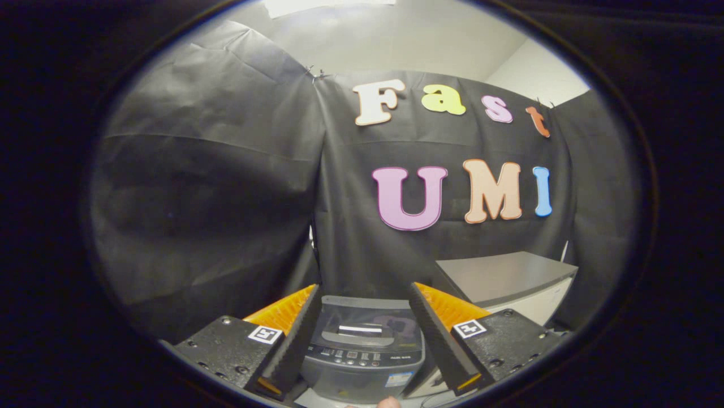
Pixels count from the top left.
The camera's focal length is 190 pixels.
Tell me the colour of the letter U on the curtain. The letter U is light purple with a darker purple outline.
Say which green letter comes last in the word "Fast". The last letter of "Fast" is not green; it is an orange-brown t.
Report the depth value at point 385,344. Looks like 375 mm.
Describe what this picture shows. A fisheye view shows two black and orange gripper jaws in front of a dark machine with a control panel and a grey-topped cabinet, with colourful letters spelling "Fast UMI" on a black curtain behind them.
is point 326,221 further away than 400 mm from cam Yep
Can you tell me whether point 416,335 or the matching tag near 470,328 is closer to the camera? The closer one is the matching tag near 470,328.
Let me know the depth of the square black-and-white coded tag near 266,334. It's roughly 59 mm from the lens.
